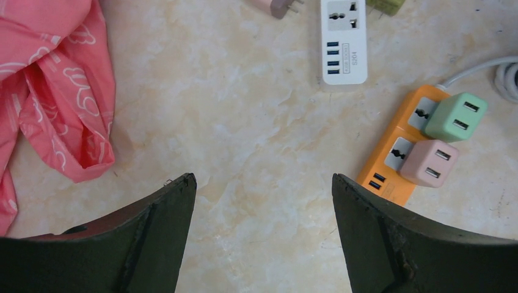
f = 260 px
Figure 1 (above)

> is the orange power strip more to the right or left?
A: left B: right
B
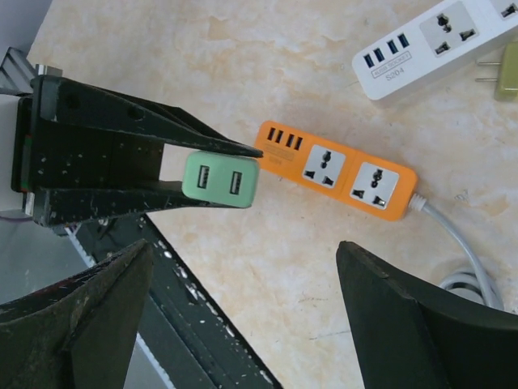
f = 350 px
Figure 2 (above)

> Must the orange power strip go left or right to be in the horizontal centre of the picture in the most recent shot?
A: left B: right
A
